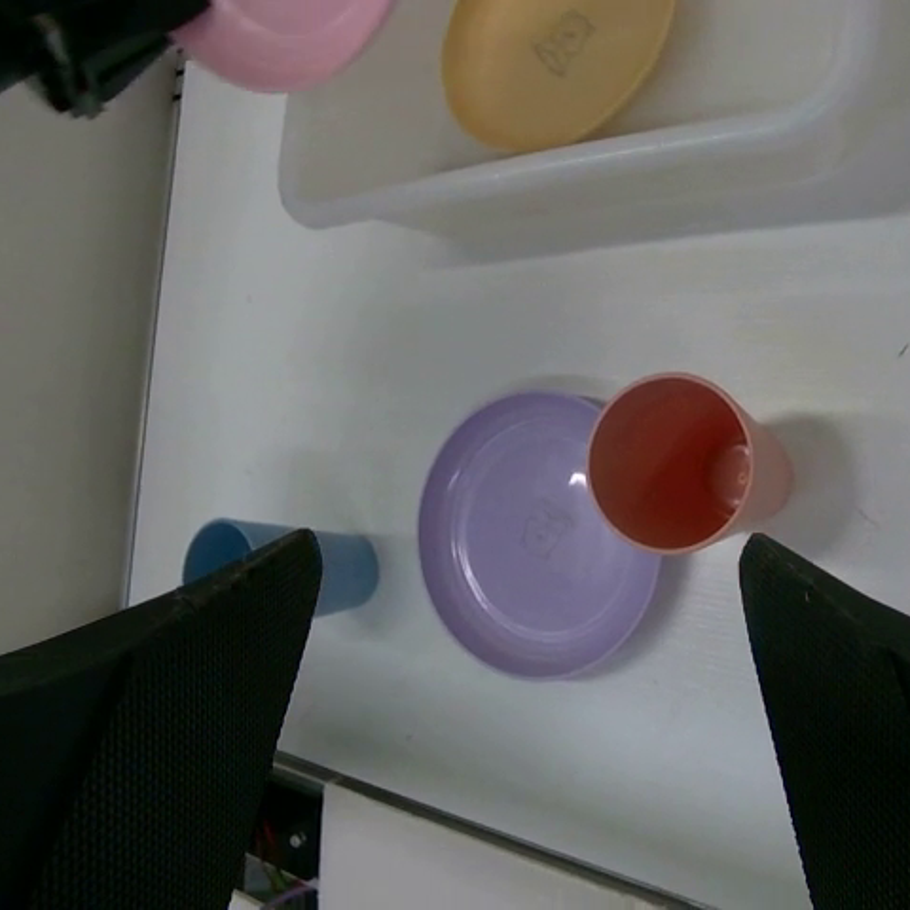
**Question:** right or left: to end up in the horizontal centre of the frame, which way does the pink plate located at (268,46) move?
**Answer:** Right.

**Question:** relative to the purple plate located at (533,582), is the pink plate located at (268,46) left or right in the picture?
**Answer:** Left.

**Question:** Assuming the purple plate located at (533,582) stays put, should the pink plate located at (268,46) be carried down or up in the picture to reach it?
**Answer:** Down.

